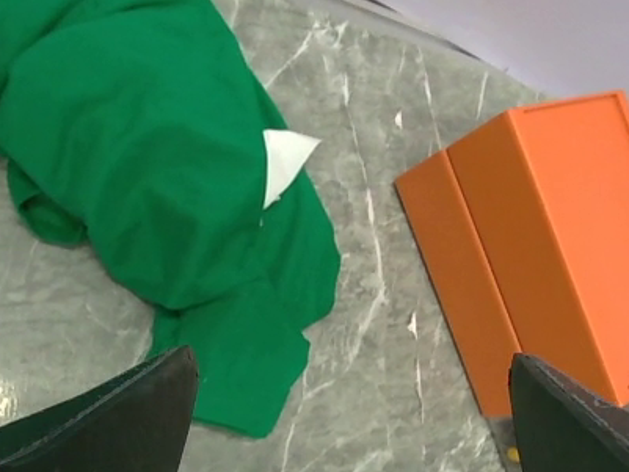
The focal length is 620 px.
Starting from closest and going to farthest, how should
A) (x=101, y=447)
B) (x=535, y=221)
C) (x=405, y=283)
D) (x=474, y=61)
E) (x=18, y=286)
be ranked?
(x=101, y=447) → (x=18, y=286) → (x=535, y=221) → (x=405, y=283) → (x=474, y=61)

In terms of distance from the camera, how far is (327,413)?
1.523 feet

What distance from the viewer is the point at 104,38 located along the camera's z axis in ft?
1.344

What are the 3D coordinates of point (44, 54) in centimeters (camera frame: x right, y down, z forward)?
(-15.8, -10.6, 38.8)

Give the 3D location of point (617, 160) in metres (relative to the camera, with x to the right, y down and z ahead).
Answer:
(0.251, -0.063, 0.492)

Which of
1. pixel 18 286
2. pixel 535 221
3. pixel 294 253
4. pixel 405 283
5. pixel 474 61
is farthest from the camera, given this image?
pixel 474 61

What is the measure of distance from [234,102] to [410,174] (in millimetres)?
171

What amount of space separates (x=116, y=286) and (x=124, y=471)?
32.6 cm

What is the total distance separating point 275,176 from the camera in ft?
1.518

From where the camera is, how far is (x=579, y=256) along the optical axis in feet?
1.423

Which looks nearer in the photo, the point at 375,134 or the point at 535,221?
the point at 535,221

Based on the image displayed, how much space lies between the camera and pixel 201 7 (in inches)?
18.74

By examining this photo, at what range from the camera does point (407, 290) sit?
1.754ft

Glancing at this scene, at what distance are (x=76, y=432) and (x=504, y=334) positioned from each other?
438 mm

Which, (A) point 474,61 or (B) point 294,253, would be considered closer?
(B) point 294,253

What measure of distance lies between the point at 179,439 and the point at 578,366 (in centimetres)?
37.1

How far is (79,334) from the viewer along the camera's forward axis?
0.400 m

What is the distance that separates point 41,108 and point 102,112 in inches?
1.31

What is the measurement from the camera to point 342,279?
0.505 metres

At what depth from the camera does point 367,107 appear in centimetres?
57.3

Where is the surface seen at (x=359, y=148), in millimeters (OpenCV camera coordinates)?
(42, -77, 555)

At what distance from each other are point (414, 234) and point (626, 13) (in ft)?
1.066
